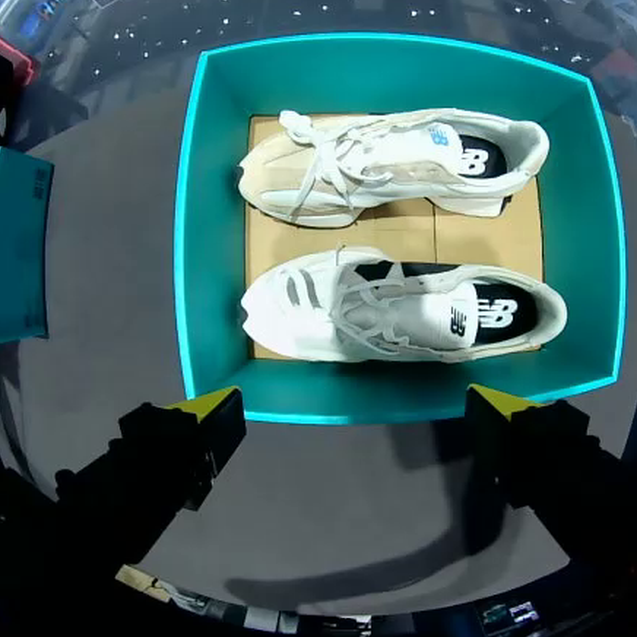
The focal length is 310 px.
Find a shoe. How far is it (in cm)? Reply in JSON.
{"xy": [393, 319], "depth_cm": 23.6}
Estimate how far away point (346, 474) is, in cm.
34.1
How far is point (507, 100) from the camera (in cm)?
26.3
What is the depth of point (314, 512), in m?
0.34
